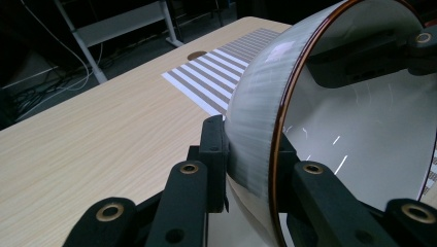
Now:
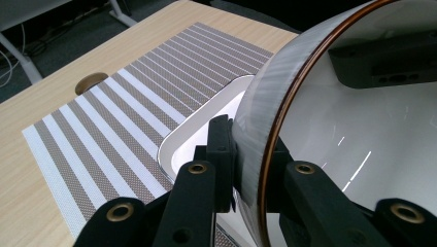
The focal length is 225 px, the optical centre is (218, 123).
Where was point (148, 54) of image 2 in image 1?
[231, 42]
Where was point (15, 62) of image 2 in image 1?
[91, 71]
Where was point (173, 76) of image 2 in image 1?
[249, 52]
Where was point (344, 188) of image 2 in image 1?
hidden
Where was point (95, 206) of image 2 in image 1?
[213, 101]
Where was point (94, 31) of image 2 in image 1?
[152, 52]
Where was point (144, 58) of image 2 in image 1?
[228, 44]
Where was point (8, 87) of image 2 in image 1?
[83, 90]
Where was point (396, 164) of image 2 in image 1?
hidden
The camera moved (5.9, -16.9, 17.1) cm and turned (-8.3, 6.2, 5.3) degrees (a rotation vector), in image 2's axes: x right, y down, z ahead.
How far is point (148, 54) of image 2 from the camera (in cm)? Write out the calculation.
Match in image 1: (231, 42)
Lens distortion: small
With the camera's turn undone = (231, 42) rotated by (8.3, -6.2, -5.3) degrees = (197, 3)
Disparity in y = 3 - 54 = -51 px
Pixels from centre = 3 - 123 = -120 px
Depth = (focal length × move down - pixels from centre × move ahead) / disparity = (225 × (-16.9) - (-120) × 17.1) / (-51) = (-3802.5 - (-2052)) / (-51) = -1750.5 / (-51) = 34.3 cm
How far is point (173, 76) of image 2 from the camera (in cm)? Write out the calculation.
Match in image 1: (249, 52)
Lens distortion: small
With the camera's turn undone = (249, 52) rotated by (8.3, -6.2, -5.3) degrees = (217, 13)
Disparity in y = 13 - 76 = -63 px
Pixels from centre = 13 - 123 = -110 px
Depth = (focal length × move down - pixels from centre × move ahead) / disparity = (225 × (-16.9) - (-110) × 17.1) / (-63) = (-3802.5 - (-1881)) / (-63) = -1921.5 / (-63) = 30.5 cm
